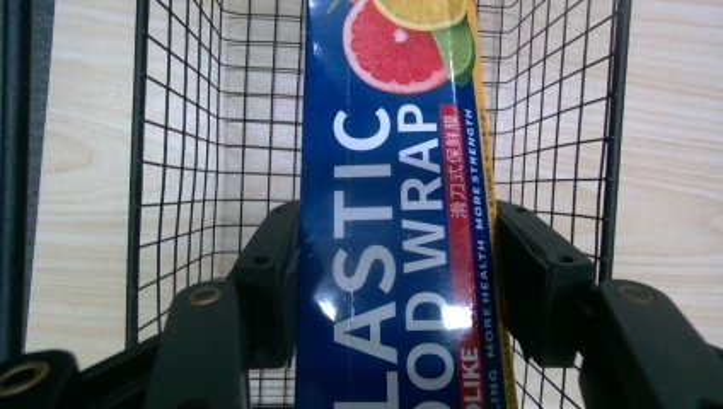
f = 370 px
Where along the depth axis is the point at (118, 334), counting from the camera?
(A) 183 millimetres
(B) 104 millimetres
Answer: (A)
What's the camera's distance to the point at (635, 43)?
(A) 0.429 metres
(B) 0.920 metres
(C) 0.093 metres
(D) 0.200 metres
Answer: (D)
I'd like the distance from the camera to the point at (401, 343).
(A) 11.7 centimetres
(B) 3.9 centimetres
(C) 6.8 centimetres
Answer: (C)
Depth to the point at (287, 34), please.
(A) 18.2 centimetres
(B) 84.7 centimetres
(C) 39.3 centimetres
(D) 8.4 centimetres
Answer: (A)
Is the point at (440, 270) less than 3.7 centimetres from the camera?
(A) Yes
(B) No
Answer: (B)
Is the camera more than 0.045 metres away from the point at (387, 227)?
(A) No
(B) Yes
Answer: (B)
